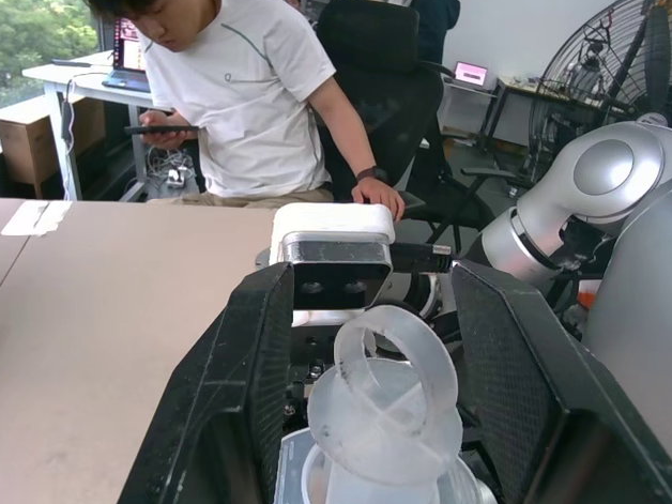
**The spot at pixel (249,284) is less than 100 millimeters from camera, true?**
Yep.

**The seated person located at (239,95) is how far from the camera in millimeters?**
988 millimeters.

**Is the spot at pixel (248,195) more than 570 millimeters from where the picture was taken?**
Yep.

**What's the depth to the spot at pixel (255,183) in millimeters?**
1048 millimeters.

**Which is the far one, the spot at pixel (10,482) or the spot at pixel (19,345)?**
The spot at pixel (19,345).

